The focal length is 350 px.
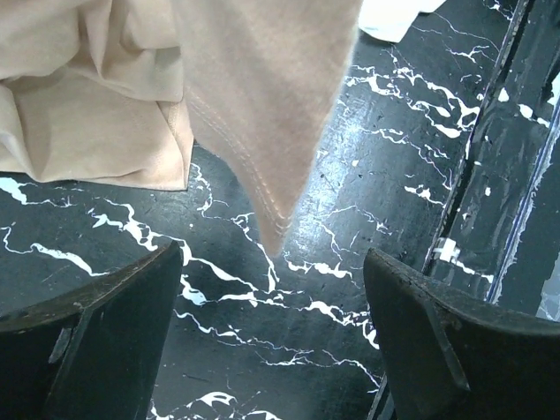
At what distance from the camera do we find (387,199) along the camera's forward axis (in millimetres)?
314

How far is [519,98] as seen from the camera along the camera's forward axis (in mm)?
340

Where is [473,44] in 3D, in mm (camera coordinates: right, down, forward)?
(185, -158, 330)

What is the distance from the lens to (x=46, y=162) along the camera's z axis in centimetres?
25.0

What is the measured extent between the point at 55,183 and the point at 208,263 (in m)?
0.13

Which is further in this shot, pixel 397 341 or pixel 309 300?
pixel 309 300

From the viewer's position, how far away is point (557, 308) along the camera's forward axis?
0.34 meters

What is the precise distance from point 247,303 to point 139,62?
203 mm

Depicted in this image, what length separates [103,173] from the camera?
0.26 meters

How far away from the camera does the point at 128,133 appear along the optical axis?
26.9 cm

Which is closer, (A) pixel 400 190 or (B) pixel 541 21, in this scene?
(A) pixel 400 190

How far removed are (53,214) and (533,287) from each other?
438 mm

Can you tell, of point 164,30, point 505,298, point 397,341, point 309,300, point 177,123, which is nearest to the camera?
point 397,341

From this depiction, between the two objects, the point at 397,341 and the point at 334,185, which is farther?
the point at 334,185

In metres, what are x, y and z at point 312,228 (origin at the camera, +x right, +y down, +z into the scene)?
(0.028, 0.016, 0.301)

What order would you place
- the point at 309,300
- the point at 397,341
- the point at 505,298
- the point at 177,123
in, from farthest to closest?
1. the point at 505,298
2. the point at 309,300
3. the point at 177,123
4. the point at 397,341

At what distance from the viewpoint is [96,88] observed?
0.26 metres

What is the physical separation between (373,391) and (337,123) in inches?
9.55

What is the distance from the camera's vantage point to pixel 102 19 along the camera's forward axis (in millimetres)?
227

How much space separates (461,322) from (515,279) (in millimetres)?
329

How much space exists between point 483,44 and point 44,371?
0.41 metres

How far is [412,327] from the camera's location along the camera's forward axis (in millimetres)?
96

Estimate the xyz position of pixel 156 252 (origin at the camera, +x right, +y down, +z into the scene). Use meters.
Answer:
(-0.048, 0.017, 0.133)
